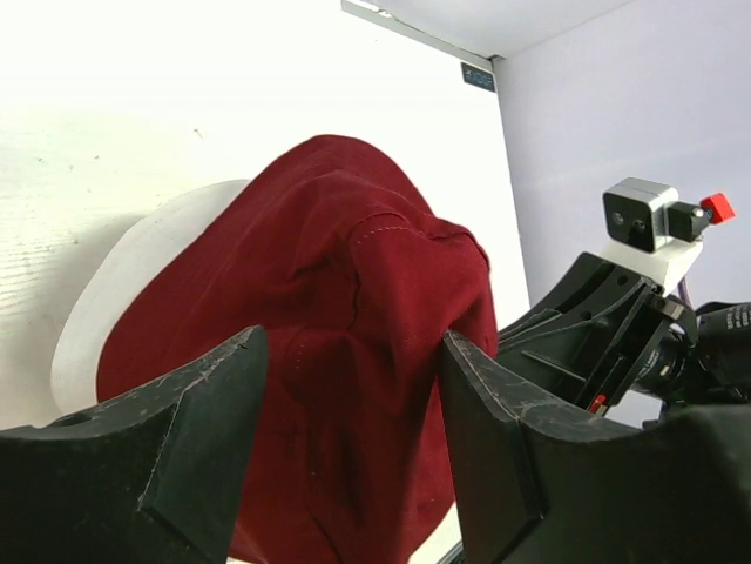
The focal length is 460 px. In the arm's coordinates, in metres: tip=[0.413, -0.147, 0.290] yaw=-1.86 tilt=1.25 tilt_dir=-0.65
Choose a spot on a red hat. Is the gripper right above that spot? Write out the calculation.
Red hat: pixel (330, 253)
Going straight down, the gripper lands at: (350, 338)
Gap right in the image ≈ -0.006 m
Gap up in the image ≈ 0.027 m
Image right, in the arm's axes = (cos(yaw), sin(yaw)) = (cos(-1.86), sin(-1.86)) = (-0.285, -0.958)
Image up, in the arm's axes = (-sin(yaw), cos(yaw)) = (0.958, -0.285)
Move = gap right × image right + gap up × image up = -0.006 × (-0.285, -0.958) + 0.027 × (0.958, -0.285) = (0.028, -0.002) m
New position = tip + move = (0.413, -0.147) + (0.028, -0.002) = (0.441, -0.149) m
Length of the move = √(0.028² + (-0.002)²) = 0.028 m
Lined up (within 0.02 m)? 0.028 ≥ 0.02, so no
